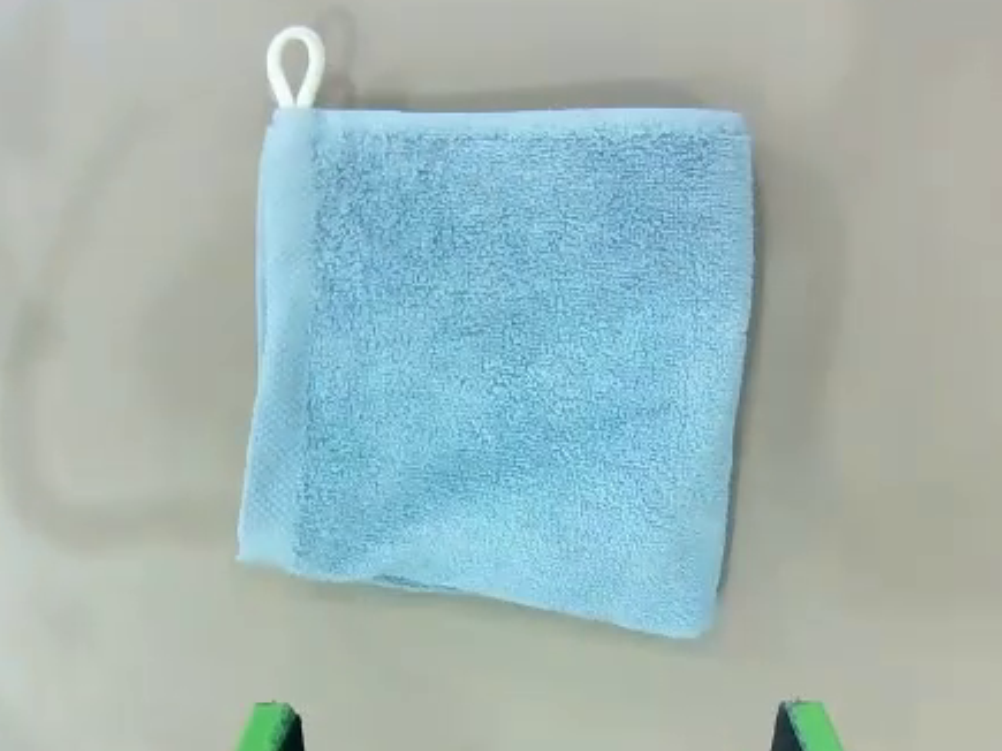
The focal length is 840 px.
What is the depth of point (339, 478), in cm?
32.0
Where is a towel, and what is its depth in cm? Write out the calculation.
Pixel: (503, 298)
Edge pixels: (484, 596), (513, 113)
Size in the image = √((513 - 484)² + (596 - 113)²) = 484 px
True size ≈ 17.2 cm
Distance from the camera = focal length × true size / size in the image = 840 × 17.2 / 484 = 29.9 cm
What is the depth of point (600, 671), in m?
0.318
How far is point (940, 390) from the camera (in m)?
0.249
